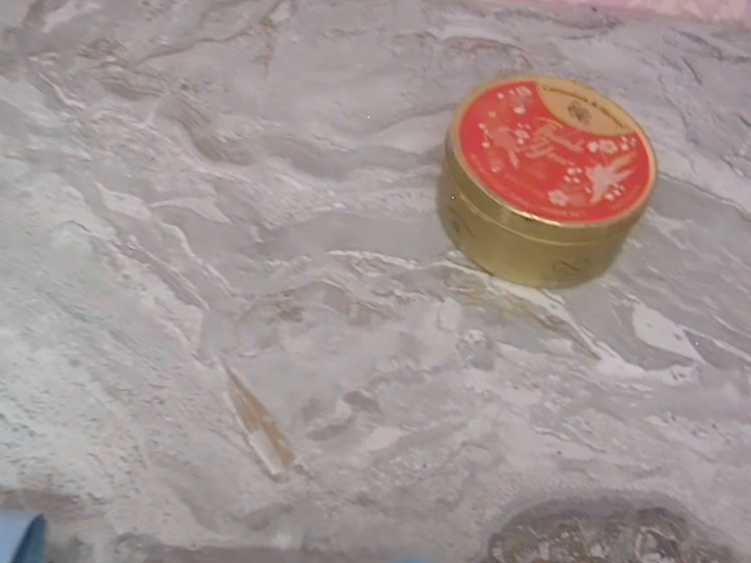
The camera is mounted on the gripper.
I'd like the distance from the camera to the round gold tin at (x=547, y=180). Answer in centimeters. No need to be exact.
31 cm

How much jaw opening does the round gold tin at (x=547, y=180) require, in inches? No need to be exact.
4 in

